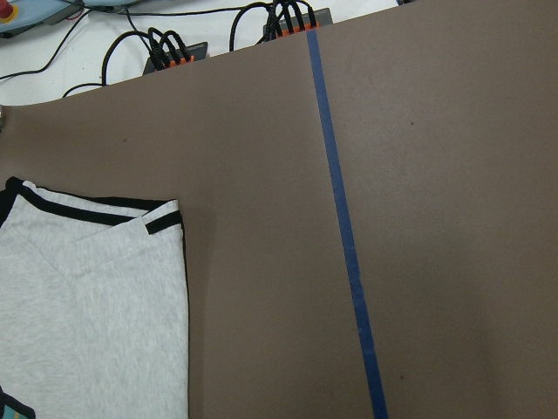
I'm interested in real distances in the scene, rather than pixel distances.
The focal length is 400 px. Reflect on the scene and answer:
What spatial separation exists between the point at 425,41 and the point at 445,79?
0.159 ft

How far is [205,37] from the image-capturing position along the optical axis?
1.952 feet

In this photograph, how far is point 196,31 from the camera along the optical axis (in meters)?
0.60

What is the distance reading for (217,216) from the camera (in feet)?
1.25

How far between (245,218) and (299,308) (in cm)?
9.6

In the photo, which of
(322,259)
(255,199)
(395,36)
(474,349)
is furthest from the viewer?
(395,36)

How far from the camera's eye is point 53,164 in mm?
446

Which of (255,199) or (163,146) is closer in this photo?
(255,199)

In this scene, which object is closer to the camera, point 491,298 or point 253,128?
point 491,298

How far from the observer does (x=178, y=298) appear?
35.3 centimetres

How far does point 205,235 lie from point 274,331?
110 millimetres

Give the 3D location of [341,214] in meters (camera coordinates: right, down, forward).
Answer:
(0.054, 0.005, 0.355)

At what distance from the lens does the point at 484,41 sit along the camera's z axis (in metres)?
0.38

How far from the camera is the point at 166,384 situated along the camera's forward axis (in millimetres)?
335

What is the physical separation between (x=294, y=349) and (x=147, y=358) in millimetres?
128

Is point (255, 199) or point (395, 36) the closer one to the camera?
point (255, 199)

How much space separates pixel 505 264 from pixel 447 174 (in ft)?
0.28

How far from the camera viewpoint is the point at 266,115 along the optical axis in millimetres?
407

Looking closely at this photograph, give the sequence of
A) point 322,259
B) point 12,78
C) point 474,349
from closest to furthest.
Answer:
point 474,349
point 322,259
point 12,78

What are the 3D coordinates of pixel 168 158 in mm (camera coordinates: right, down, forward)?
(-115, -51, 416)

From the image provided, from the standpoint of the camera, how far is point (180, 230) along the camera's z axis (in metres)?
0.37

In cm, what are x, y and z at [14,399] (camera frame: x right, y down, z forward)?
(-24.1, 17.3, 36.3)
